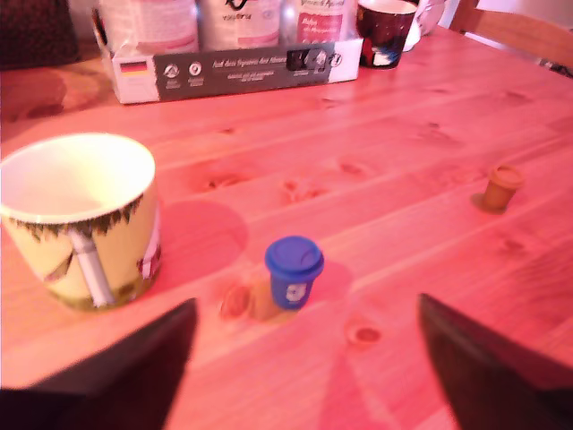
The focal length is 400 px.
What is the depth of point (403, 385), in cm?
22.8
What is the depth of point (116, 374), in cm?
8.4
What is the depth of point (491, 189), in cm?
35.2
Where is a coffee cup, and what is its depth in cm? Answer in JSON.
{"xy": [100, 246], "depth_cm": 21.2}
